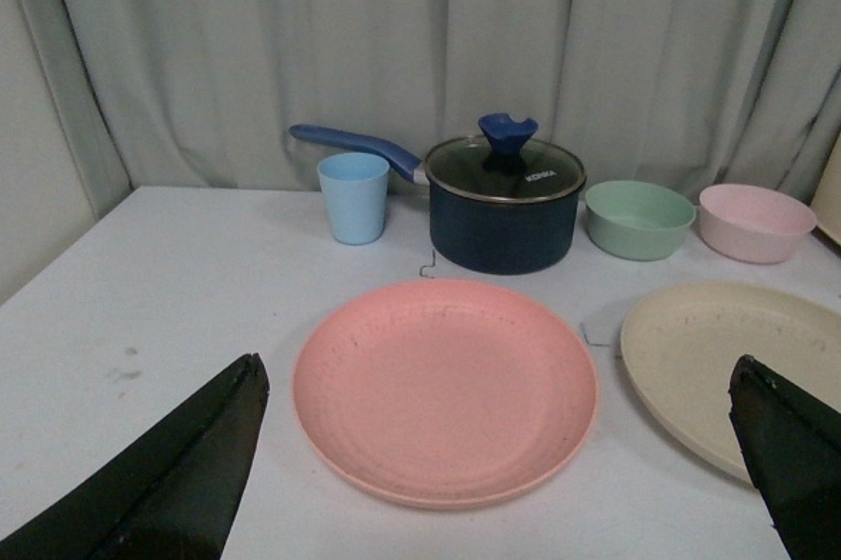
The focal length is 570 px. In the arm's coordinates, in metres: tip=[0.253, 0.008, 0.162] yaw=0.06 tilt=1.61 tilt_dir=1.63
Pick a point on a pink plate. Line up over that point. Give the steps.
Pink plate: at (443, 389)
Going straight down, the gripper lands: below the picture
Offset right in the picture ≈ 0.008 m
Offset up in the picture ≈ 0.257 m
Picture right, in the arm's axes = (cos(yaw), sin(yaw)) = (cos(0.06), sin(0.06)) = (0.998, 0.060)
Picture up, in the arm's axes = (-sin(yaw), cos(yaw)) = (-0.060, 0.998)
Move = offset right × picture right + offset up × picture up = 0.008 × (0.998, 0.060) + 0.257 × (-0.060, 0.998) = (-0.007, 0.257) m
Goal = tip + move = (0.253, 0.008) + (-0.007, 0.257) = (0.246, 0.265) m
Length of the move = √((-0.007)² + 0.257²) = 0.257 m
Lined up before the move (within 0.02 m)? 0.257 ≥ 0.02, so no
